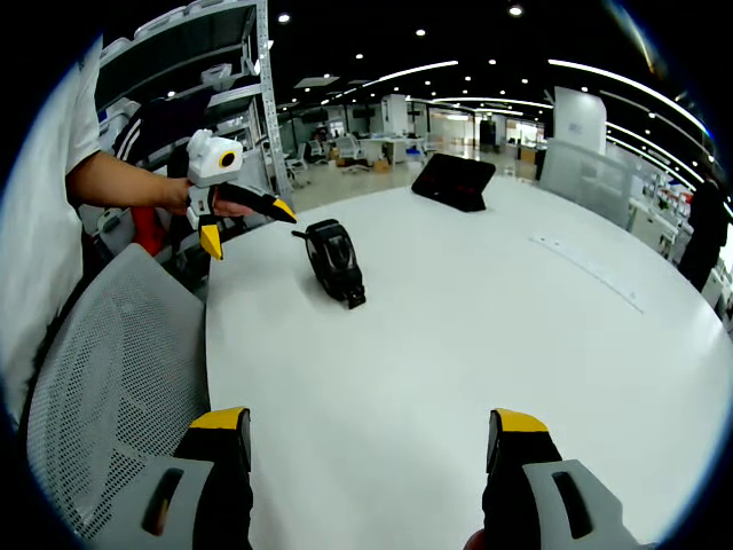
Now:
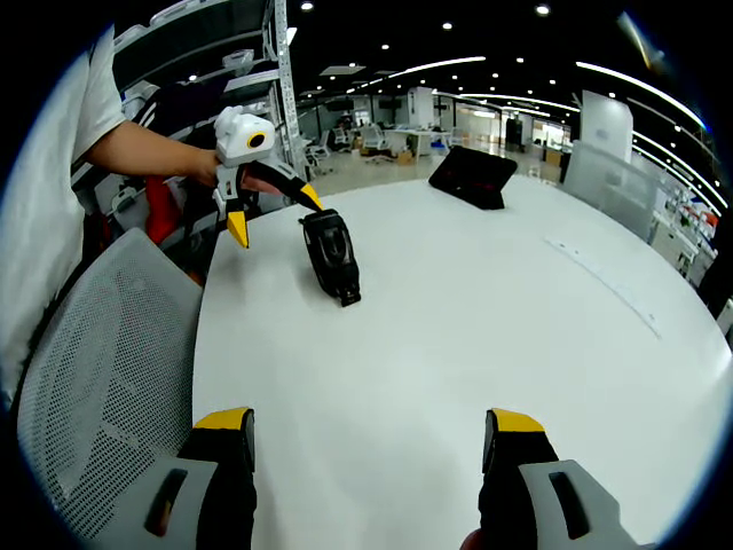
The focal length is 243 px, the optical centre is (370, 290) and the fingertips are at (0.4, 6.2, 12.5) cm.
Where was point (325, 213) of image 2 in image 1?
[327, 223]
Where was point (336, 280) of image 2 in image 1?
[341, 284]
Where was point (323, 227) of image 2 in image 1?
[328, 236]
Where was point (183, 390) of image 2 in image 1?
[194, 405]
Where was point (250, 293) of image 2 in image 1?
[255, 303]
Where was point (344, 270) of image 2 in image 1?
[348, 275]
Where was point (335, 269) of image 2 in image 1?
[339, 274]
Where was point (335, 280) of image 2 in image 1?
[340, 284]
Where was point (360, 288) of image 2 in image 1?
[364, 290]
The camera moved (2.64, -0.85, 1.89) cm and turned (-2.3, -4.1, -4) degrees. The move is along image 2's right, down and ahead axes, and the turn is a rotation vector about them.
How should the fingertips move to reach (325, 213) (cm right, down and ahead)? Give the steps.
Match in image 1: (327, 223)
Lens distortion: small
With the camera's turn undone = (327, 223) rotated by (2.3, 4.1, 4) degrees = (349, 211)
Disparity in x = 349 - 325 = 24 px
Pixels from centre = 349 - 370 = -21 px
Depth = (focal length * move right - pixels from centre * move ahead) / disparity = (243 * 2.64 - (-21) * 1.89) / 24 = (641.52 - (-39.69)) / 24 = 681.21 / 24 = 28.4 cm
Right of the camera ~ -5.5 cm
Down from the camera ~ -9.4 cm
Offset = (right, down, depth) - fingertips = (-5.5, -9.4, 28.4) - (0.4, 6.2, 12.5) = (-5.9, -15.6, 15.9) cm
Would the fingertips close on that exact spot? no
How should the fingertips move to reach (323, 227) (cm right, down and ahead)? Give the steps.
Match in image 1: (328, 236)
Lens distortion: small
With the camera's turn undone = (328, 236) rotated by (2.3, 4.1, 4) degrees = (350, 224)
Disparity in x = 350 - 323 = 27 px
Pixels from centre = 350 - 370 = -20 px
Depth = (focal length * move right - pixels from centre * move ahead) / disparity = (243 * 2.64 - (-20) * 1.89) / 27 = (641.52 - (-37.8)) / 27 = 679.32 / 27 = 25.2 cm
Right of the camera ~ -5.1 cm
Down from the camera ~ -6.8 cm
Offset = (right, down, depth) - fingertips = (-5.1, -6.8, 25.2) - (0.4, 6.2, 12.5) = (-5.5, -13.0, 12.7) cm
Would the fingertips close on that exact spot? no
